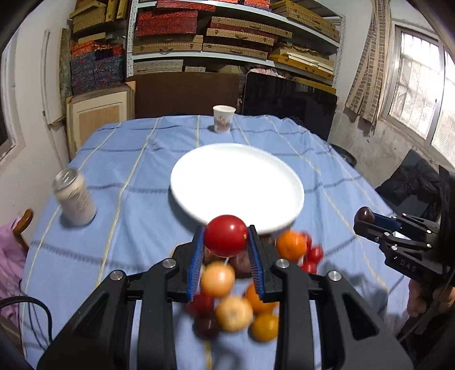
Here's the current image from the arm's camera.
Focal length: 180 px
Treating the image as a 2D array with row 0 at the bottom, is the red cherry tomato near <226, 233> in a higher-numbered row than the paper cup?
no
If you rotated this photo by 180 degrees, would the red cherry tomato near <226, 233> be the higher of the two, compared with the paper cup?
yes
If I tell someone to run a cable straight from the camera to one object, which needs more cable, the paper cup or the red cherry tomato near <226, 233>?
the paper cup
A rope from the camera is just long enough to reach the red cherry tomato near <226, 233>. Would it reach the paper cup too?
no
